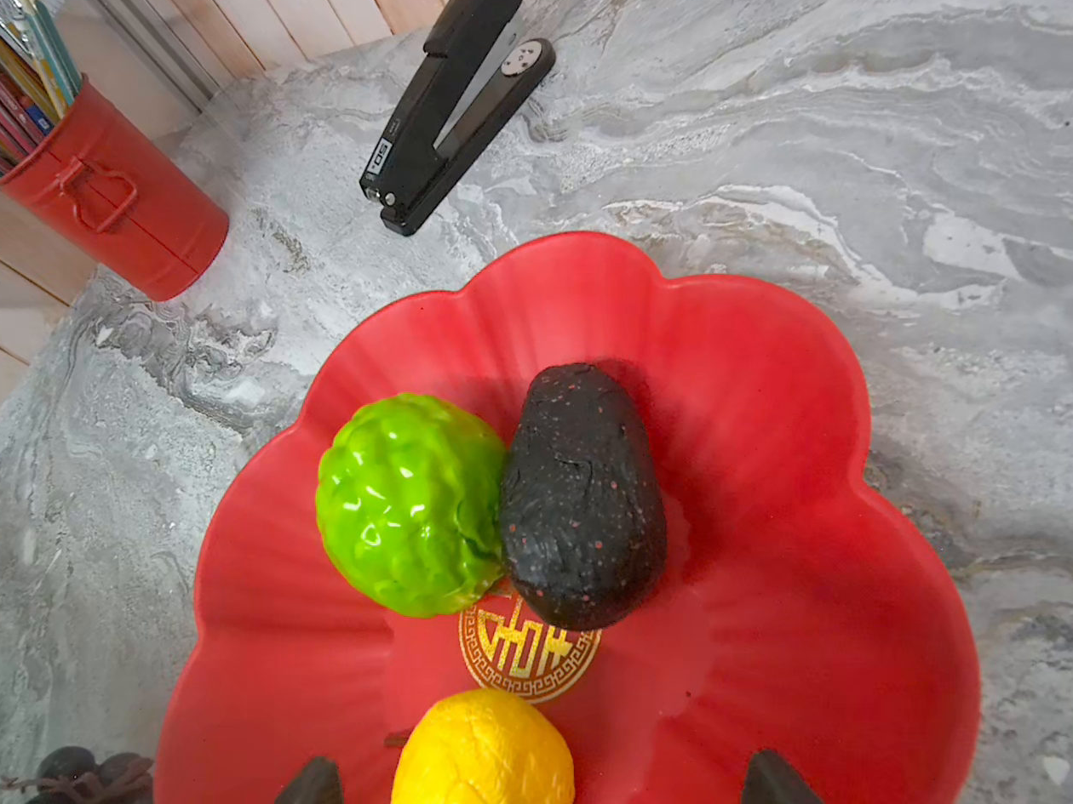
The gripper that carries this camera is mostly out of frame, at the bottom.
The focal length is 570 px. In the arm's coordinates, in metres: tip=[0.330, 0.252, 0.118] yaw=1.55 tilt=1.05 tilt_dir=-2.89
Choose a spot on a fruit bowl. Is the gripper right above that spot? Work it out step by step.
Fruit bowl: at (798, 646)
Spot straight below the gripper: (665, 795)
Offset right in the picture ≈ 0.044 m
Offset up in the picture ≈ 0.034 m
Picture right, in the arm's axes = (cos(yaw), sin(yaw)) = (cos(1.55), sin(1.55)) = (0.021, 1.000)
Picture up, in the arm's axes = (-sin(yaw), cos(yaw)) = (-1.000, 0.021)
Move = offset right · picture right + offset up · picture up = 0.044 · (0.021, 1.000) + 0.034 · (-1.000, 0.021) = (-0.033, 0.045) m
Target = tip + move = (0.330, 0.252) + (-0.033, 0.045) = (0.297, 0.297) m
Length of the move = √((-0.033)² + 0.045²) = 0.056 m
Lined up (within 0.02 m)? 0.056 ≥ 0.02, so no
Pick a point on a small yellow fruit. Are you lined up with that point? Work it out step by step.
Small yellow fruit: at (485, 762)
Spot straight below the gripper: (665, 795)
Offset right in the picture ≈ -0.038 m
Offset up in the picture ≈ 0.007 m
Picture right, in the arm's axes = (cos(yaw), sin(yaw)) = (cos(1.55), sin(1.55)) = (0.021, 1.000)
Picture up, in the arm's axes = (-sin(yaw), cos(yaw)) = (-1.000, 0.021)
Move = offset right · picture right + offset up · picture up = -0.038 · (0.021, 1.000) + 0.007 · (-1.000, 0.021) = (-0.008, -0.038) m
Target = tip + move = (0.330, 0.252) + (-0.008, -0.038) = (0.322, 0.214) m
Length of the move = √((-0.008)² + (-0.038)²) = 0.039 m
Lined up (within 0.02 m)? 0.039 ≥ 0.02, so no
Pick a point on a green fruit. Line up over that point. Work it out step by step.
Green fruit: at (412, 464)
Spot straight below the gripper: (665, 795)
Offset right in the picture ≈ -0.057 m
Offset up in the picture ≈ 0.087 m
Picture right, in the arm's axes = (cos(yaw), sin(yaw)) = (cos(1.55), sin(1.55)) = (0.021, 1.000)
Picture up, in the arm's axes = (-sin(yaw), cos(yaw)) = (-1.000, 0.021)
Move = offset right · picture right + offset up · picture up = -0.057 · (0.021, 1.000) + 0.087 · (-1.000, 0.021) = (-0.088, -0.055) m
Target = tip + move = (0.330, 0.252) + (-0.088, -0.055) = (0.242, 0.197) m
Length of the move = √((-0.088)² + (-0.055)²) = 0.104 m
Lined up before the move (within 0.02 m)? 0.104 ≥ 0.02, so no
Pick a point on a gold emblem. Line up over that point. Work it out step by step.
Gold emblem: at (525, 656)
Spot straight below the gripper: (665, 795)
Offset right in the picture ≈ -0.048 m
Offset up in the picture ≈ 0.043 m
Picture right, in the arm's axes = (cos(yaw), sin(yaw)) = (cos(1.55), sin(1.55)) = (0.021, 1.000)
Picture up, in the arm's axes = (-sin(yaw), cos(yaw)) = (-1.000, 0.021)
Move = offset right · picture right + offset up · picture up = -0.048 · (0.021, 1.000) + 0.043 · (-1.000, 0.021) = (-0.044, -0.047) m
Target = tip + move = (0.330, 0.252) + (-0.044, -0.047) = (0.286, 0.205) m
Length of the move = √((-0.044)² + (-0.047)²) = 0.064 m
Lined up before the move (within 0.02 m)? 0.064 ≥ 0.02, so no
